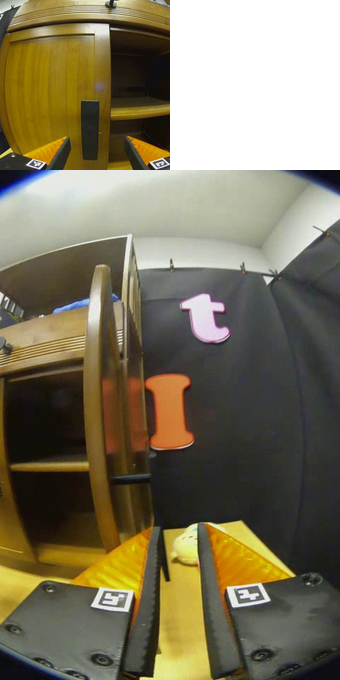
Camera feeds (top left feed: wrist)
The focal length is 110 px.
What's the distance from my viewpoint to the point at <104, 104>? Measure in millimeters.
208mm

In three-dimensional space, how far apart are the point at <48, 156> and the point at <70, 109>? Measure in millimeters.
128mm

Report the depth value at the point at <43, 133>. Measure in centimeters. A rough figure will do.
22cm

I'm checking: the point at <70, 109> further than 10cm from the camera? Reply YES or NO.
YES

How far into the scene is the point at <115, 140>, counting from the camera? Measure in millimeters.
536mm

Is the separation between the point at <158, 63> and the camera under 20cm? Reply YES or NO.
NO

